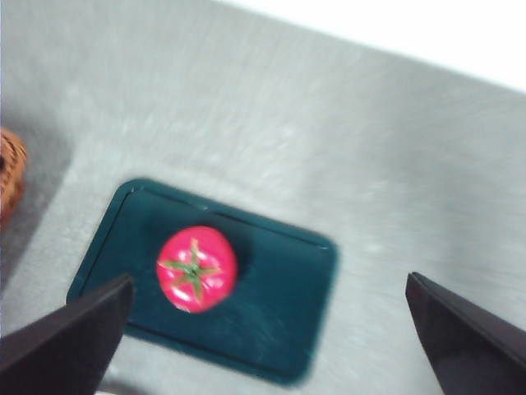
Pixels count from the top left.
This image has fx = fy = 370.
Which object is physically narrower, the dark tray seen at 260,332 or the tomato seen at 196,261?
tomato
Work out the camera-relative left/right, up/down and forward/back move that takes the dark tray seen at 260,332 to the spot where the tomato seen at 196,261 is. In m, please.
left by 0.058; up by 0.083; back by 0.046
